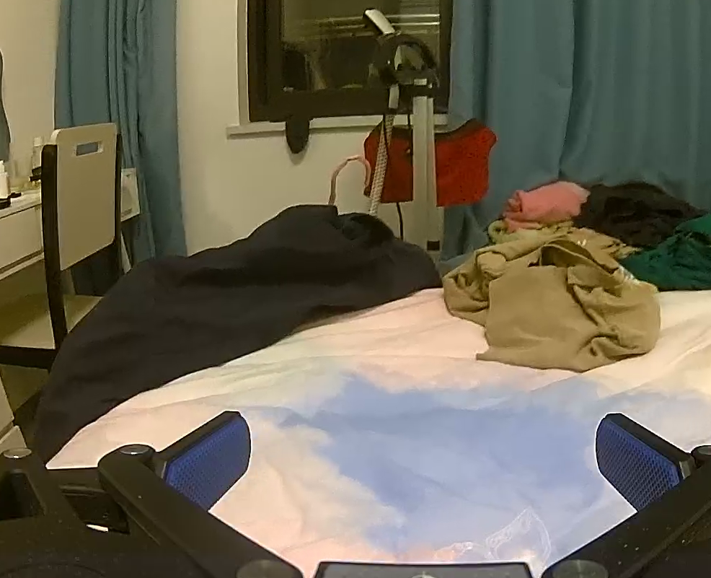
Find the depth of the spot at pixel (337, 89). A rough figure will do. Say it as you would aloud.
Six feet
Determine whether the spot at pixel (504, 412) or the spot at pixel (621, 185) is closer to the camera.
The spot at pixel (504, 412)
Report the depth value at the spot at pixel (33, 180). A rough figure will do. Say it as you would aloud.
Five feet
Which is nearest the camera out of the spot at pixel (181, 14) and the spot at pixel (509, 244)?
The spot at pixel (509, 244)
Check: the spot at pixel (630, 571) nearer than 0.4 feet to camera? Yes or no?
Yes
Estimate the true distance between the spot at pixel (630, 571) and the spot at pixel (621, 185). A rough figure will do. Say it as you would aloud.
Five feet
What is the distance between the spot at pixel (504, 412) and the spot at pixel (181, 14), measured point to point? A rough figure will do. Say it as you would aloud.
Six feet
